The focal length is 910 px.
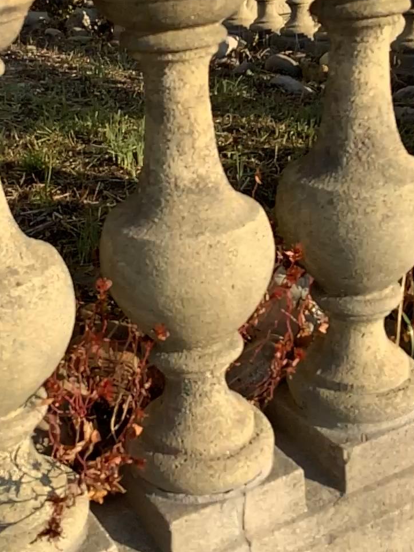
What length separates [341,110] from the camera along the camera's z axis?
1.11 meters

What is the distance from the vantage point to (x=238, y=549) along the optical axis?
113cm

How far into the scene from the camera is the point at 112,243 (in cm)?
100

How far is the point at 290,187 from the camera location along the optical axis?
1.16 m

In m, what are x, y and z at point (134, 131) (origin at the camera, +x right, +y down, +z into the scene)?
(-0.17, -0.35, 2.16)

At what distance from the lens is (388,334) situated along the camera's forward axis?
1363 mm

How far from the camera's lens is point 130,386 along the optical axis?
45.7 inches

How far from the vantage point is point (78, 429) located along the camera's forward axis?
114 centimetres

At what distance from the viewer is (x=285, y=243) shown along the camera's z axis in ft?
4.16

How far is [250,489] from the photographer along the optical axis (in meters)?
1.13
